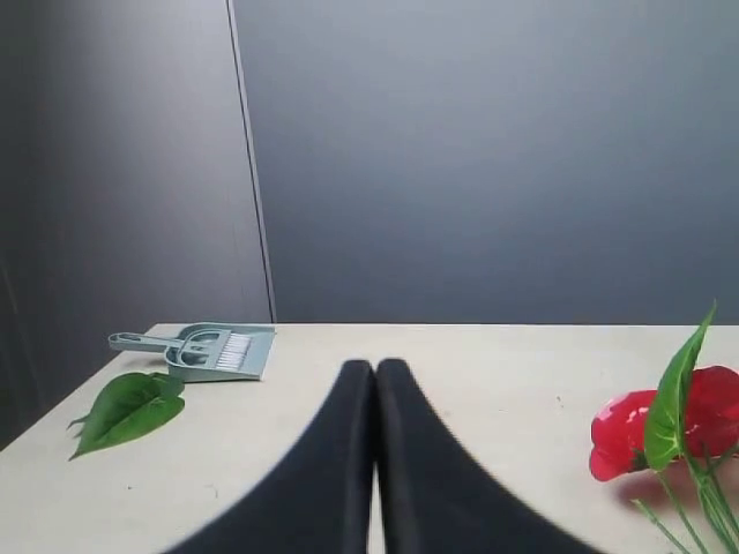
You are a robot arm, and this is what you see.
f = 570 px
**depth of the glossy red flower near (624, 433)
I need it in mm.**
roughly 384 mm

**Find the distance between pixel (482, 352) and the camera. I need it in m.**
roughly 0.628 m

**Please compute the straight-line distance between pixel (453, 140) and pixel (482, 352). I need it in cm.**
roughly 37.8 cm

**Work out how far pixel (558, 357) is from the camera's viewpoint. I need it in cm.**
roughly 60.9 cm

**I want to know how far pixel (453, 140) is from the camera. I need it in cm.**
roughly 87.8 cm

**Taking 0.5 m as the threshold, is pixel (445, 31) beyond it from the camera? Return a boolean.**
true

